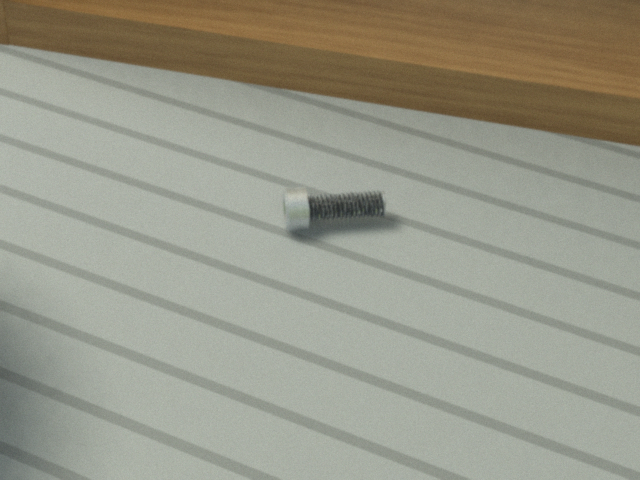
1. Of the bolt at 328,206 and the spot at pixel 149,12, which has the smaller depth?
the bolt at 328,206
2. Of the spot at pixel 551,366 and the spot at pixel 361,9, which has the smaller depth?
the spot at pixel 551,366
3. Of the spot at pixel 448,7 and the spot at pixel 427,332, which has the smaller depth?
the spot at pixel 427,332
4. What distance separates the spot at pixel 238,417 from the camera? A rough figure will do.
~0.40 m
5. Tell me how far into the scene the spot at pixel 232,374 sits, measured from the camera. A rough figure will do.
~0.41 m
6. Distance of the spot at pixel 232,374 relative to the bolt at 328,206? A rough figure will do.
~0.07 m
7. How much is the distance from the spot at pixel 551,366 to the spot at pixel 427,332? A rough figure will do.
~0.03 m
